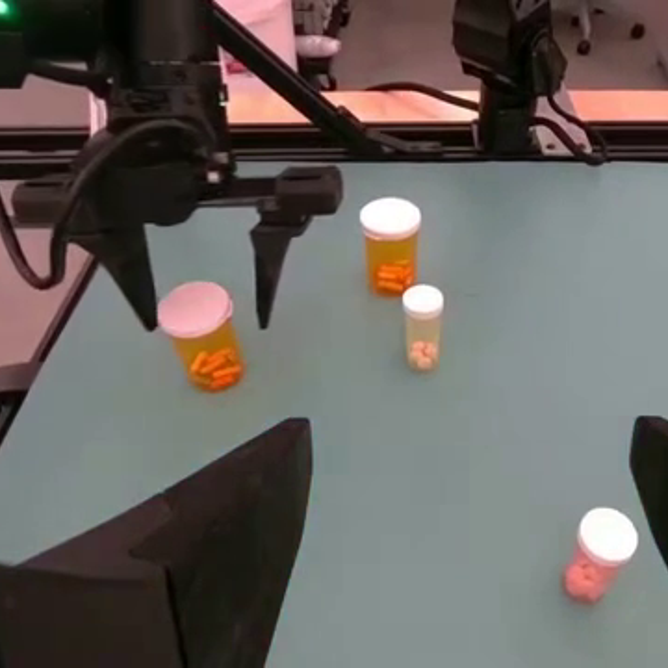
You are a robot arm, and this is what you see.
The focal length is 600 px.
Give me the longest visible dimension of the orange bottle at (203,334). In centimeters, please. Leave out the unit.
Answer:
7.3
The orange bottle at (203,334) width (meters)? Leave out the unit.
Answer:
0.037
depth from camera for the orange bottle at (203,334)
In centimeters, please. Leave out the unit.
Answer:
37.3
